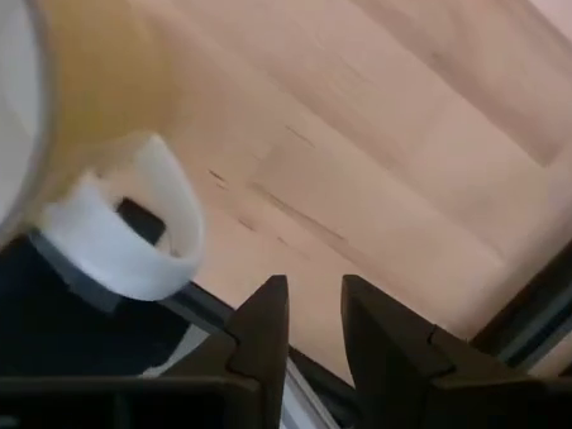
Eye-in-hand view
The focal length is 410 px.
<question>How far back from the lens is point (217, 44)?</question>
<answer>18.1 centimeters</answer>
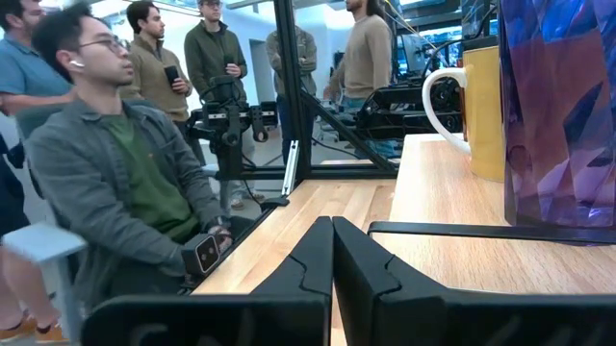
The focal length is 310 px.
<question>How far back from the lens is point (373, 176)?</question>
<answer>78.8 centimeters</answer>
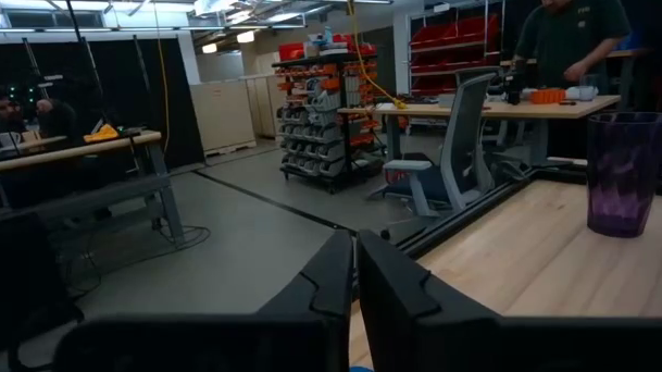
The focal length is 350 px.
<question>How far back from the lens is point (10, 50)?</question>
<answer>345.6 centimeters</answer>
